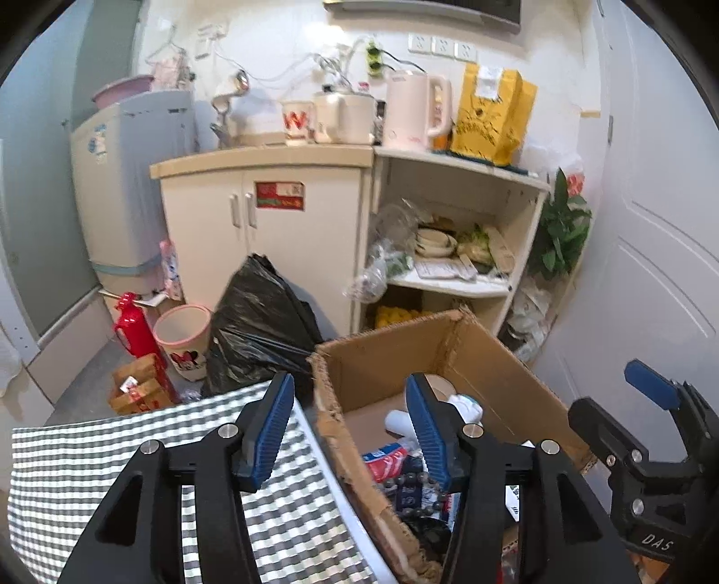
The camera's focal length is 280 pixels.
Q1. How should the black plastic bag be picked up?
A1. Grip it by the gathered top and lift gently so the plastic doesn't tear.

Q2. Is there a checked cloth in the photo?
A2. Yes, there is a checked cloth at the lower left.

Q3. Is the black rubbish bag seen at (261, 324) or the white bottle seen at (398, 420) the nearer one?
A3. the white bottle

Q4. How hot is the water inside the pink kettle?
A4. Can't tell from the photo.

